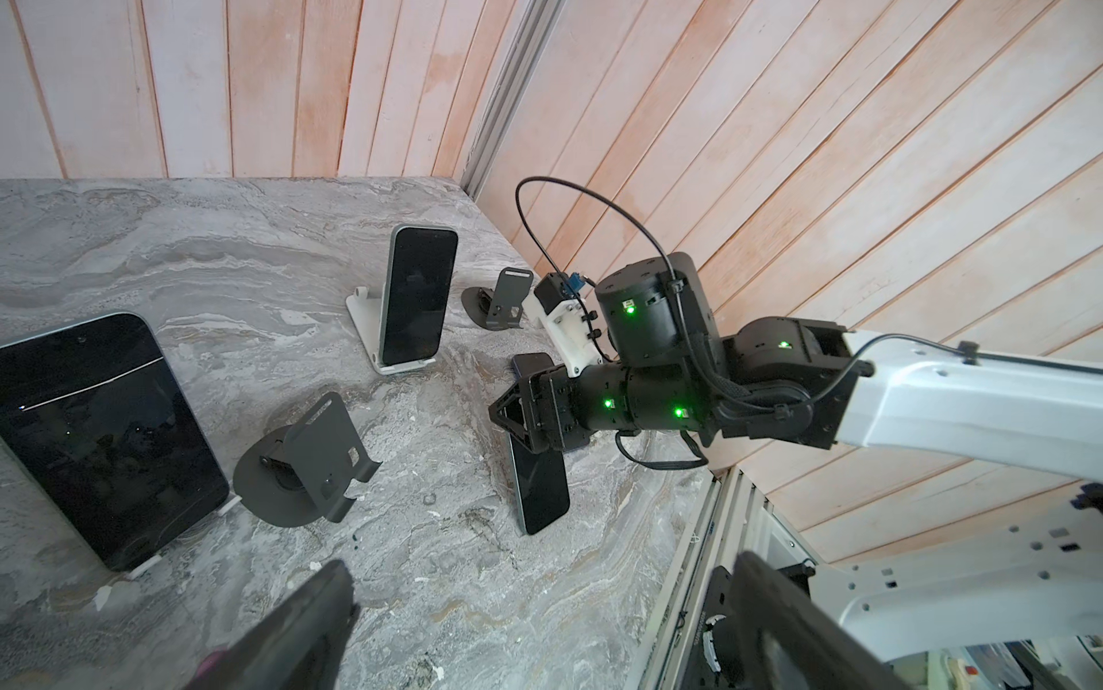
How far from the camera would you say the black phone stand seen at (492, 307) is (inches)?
I'd say 21.3 inches.
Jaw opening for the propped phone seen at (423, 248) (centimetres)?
Best guess: 6.9 centimetres.
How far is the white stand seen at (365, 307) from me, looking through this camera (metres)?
0.465 metres or so.
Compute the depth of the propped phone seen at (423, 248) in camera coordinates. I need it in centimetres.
It's about 38.1 centimetres away.
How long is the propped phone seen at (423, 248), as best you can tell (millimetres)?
144 millimetres.
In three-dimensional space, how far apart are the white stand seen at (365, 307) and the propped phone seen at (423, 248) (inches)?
The distance is about 5.3 inches.
